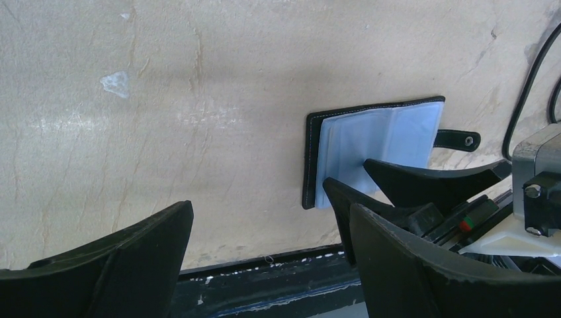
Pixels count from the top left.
the card holder at 380,142 camera range: 284 millimetres
point 378,105 camera range: 270 millimetres
point 446,235 camera range: 162 millimetres
